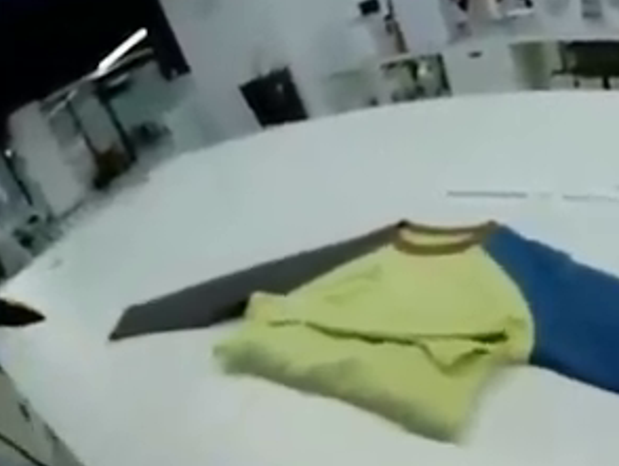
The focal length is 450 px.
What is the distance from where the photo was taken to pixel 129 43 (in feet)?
15.779

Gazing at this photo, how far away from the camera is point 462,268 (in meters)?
0.460

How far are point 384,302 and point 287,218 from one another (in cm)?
36.3

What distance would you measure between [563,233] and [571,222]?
0.028 metres

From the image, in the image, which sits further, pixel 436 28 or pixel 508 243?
pixel 436 28

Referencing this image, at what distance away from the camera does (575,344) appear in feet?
1.011

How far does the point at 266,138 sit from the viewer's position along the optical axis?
1527mm

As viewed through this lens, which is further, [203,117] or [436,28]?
[203,117]

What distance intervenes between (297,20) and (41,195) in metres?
3.949

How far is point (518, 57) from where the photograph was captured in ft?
7.269

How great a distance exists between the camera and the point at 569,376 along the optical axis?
28.9cm

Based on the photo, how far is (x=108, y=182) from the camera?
5469 millimetres

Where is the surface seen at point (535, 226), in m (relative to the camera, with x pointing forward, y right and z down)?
(0.486, 0.266, -0.018)

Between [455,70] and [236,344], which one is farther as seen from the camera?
[455,70]

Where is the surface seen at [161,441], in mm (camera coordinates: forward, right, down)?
(400, -156, 204)

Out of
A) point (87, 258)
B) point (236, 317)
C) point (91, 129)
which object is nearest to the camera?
point (236, 317)

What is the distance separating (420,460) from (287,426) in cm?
12.7

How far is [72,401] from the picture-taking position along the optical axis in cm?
53.6

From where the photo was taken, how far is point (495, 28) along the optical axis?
2.446 m

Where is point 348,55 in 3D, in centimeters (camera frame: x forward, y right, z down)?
(278.4, 23.1, -118.1)

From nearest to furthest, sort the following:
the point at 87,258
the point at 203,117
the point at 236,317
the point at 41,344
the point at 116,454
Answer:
1. the point at 116,454
2. the point at 236,317
3. the point at 41,344
4. the point at 87,258
5. the point at 203,117

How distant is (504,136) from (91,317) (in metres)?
0.851

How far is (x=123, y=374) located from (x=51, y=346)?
32.5cm
